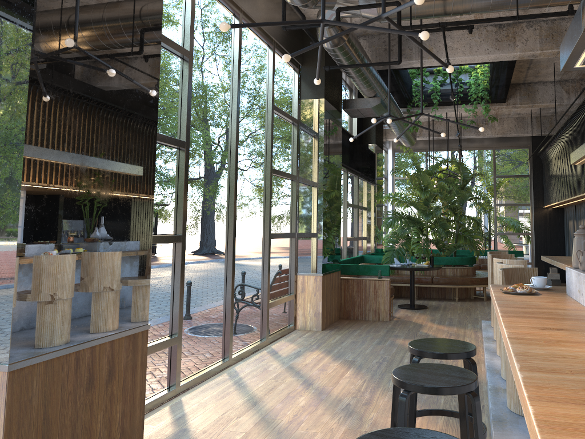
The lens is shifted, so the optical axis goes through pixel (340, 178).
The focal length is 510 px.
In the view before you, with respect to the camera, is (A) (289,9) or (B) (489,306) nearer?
(A) (289,9)

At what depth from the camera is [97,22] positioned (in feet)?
9.45

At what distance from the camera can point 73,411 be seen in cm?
266

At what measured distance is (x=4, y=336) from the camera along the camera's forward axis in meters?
2.31

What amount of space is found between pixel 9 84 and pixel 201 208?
2487 millimetres

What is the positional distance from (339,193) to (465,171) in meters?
4.31

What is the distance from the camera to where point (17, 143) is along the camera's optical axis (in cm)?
240

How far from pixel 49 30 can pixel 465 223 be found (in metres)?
13.3

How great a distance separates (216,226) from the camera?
16.7 feet

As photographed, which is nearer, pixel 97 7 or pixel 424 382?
pixel 424 382

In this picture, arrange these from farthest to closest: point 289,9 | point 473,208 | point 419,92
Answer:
point 473,208 > point 419,92 > point 289,9

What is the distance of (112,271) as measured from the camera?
2966mm

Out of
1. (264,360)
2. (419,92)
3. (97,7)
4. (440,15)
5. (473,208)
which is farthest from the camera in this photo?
(473,208)

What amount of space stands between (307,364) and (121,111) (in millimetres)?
3341

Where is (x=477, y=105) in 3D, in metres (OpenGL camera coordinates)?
(2.88, 1.55, -10.71)

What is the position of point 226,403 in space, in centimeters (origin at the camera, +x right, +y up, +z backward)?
(-92, -180, -408)

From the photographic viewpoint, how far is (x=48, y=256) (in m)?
2.52

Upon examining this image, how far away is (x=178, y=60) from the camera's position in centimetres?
446

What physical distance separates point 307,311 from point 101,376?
14.3 ft

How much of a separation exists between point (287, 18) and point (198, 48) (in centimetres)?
237

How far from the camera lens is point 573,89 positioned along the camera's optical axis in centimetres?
1026

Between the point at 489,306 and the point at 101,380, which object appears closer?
the point at 101,380

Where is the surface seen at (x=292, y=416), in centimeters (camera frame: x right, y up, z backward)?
(-36, -178, -380)
